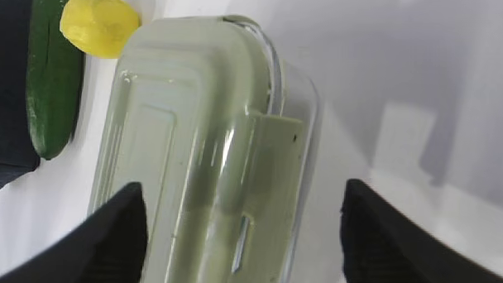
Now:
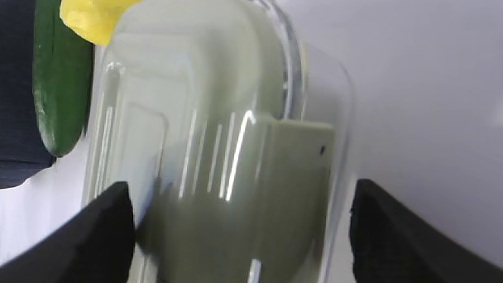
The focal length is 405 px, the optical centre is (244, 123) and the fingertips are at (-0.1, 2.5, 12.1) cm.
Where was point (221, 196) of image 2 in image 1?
[220, 171]
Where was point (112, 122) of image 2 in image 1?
[123, 120]
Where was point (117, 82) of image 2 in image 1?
[128, 87]
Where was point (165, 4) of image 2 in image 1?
[176, 27]
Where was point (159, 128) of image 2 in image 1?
[169, 123]
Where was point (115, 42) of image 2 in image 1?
[127, 55]
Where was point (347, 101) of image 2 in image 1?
[314, 105]
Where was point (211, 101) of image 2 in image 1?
[214, 102]
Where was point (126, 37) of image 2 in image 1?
[139, 51]
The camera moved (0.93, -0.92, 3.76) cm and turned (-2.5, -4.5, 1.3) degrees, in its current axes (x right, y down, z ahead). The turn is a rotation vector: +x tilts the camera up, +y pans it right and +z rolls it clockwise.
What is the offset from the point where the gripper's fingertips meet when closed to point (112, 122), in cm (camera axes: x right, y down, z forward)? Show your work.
In image 1: (123, 120)
Lens distortion: small
Without the rotation = (123, 120) rotated by (2.5, 4.5, -1.3) degrees = (157, 105)
Disparity in x = 157 − 112 = 45 px
Pixels from centre = 157 − 244 = -87 px
Depth = (focal length × move right − pixels from centre × move ahead) ÷ disparity = (405 × 0.93 − (-87) × 3.76) ÷ 45 = (376.65 − (-327.12)) ÷ 45 = 703.77 ÷ 45 = 15.6 cm
Right of the camera = (x − centre x) × depth ÷ focal length = (112 − 244) × 15.6 ÷ 405 = -5.1 cm
Down from the camera = (y − centre y) × depth ÷ focal length = (122 − 123) × 15.6 ÷ 405 = 0.0 cm
From the fingertips = (right, down, depth) − fingertips = (-5.1, 0.0, 15.6) − (-0.1, 2.5, 12.1) = (-5.0, -2.5, 3.5) cm
Would the fingertips close on that exact spot? no
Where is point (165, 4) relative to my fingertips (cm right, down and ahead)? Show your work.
In image 1: (176, 27)
Lens distortion: small
Without the rotation = (176, 27) rotated by (2.5, 4.5, -1.3) degrees = (205, 10)
Disparity in x = 205 − 165 = 40 px
Pixels from centre = 205 − 244 = -39 px
Depth = (focal length × move right − pixels from centre × move ahead) ÷ disparity = (405 × 0.93 − (-39) × 3.76) ÷ 40 = (376.65 − (-146.64)) ÷ 40 = 523.29 ÷ 40 = 13.1 cm
Right of the camera = (x − centre x) × depth ÷ focal length = (165 − 244) × 13.1 ÷ 405 = -2.6 cm
Down from the camera = (y − centre y) × depth ÷ focal length = (4 − 123) × 13.1 ÷ 405 = -3.8 cm
From the fingertips = (right, down, depth) − fingertips = (-2.6, -3.8, 13.1) − (-0.1, 2.5, 12.1) = (-2.5, -6.3, 1.0) cm
Would the fingertips close on that exact spot? no
